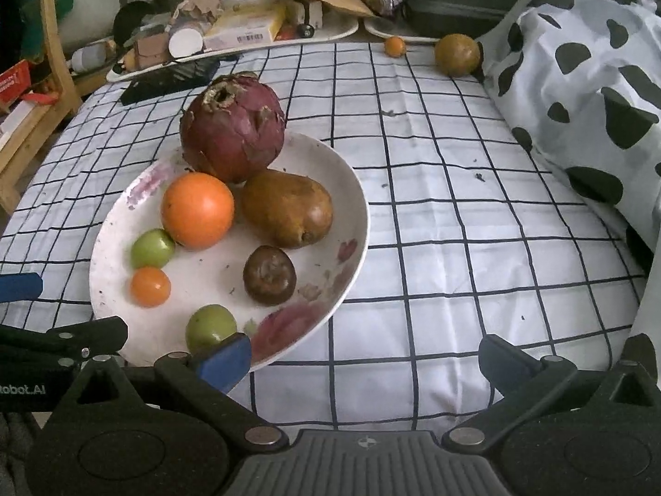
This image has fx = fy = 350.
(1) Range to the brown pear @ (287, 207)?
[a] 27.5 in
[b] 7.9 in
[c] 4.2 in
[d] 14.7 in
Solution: b
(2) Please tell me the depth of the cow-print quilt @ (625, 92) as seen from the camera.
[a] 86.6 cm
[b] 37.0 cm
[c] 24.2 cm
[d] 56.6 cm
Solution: c
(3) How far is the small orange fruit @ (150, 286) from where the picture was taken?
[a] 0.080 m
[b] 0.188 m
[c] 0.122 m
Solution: b
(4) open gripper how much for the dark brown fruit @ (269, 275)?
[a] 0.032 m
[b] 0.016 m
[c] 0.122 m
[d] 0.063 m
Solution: a
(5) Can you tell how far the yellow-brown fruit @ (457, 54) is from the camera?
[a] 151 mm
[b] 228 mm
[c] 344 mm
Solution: c
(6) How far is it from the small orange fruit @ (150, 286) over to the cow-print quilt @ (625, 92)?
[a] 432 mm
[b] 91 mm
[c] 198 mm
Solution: a
